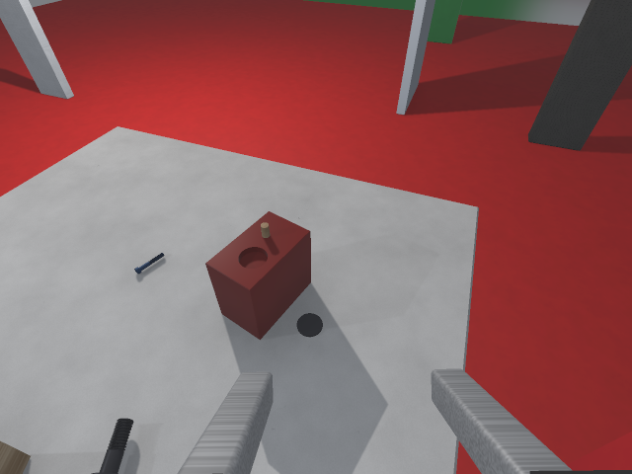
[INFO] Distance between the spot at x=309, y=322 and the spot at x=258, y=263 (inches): 2.7
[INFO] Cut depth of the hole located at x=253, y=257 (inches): 0.2
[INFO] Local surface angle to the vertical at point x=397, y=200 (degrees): 90
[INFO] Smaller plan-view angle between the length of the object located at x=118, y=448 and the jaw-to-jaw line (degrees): 88
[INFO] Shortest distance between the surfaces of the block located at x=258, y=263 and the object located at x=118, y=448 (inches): 3.6
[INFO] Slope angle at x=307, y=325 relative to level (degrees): 0
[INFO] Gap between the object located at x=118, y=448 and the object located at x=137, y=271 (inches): 5.1
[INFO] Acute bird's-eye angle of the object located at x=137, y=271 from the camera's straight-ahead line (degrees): 39
